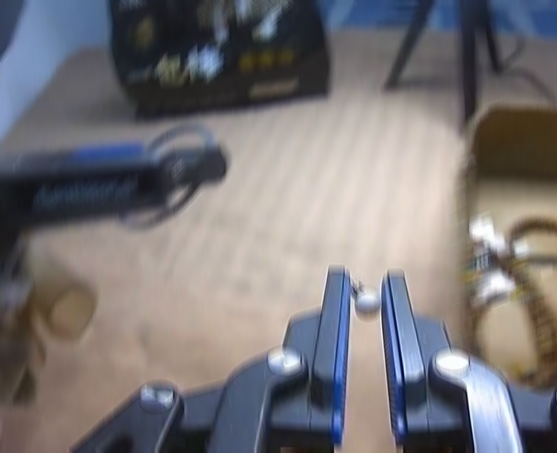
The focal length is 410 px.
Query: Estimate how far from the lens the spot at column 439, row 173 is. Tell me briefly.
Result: About 30.9 cm.
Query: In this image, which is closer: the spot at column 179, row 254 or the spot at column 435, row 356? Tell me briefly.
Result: The spot at column 435, row 356.
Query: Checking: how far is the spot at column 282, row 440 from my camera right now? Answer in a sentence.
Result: I'd estimate 7.3 cm.
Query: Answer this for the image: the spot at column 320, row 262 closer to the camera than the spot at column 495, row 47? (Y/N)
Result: Y
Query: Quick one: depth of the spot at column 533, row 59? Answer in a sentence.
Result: The spot at column 533, row 59 sits about 38.3 cm away.
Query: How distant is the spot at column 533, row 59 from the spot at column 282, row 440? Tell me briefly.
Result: 48.8 cm or so.
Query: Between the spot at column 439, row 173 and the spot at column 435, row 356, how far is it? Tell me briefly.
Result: Roughly 25.7 cm in a straight line.
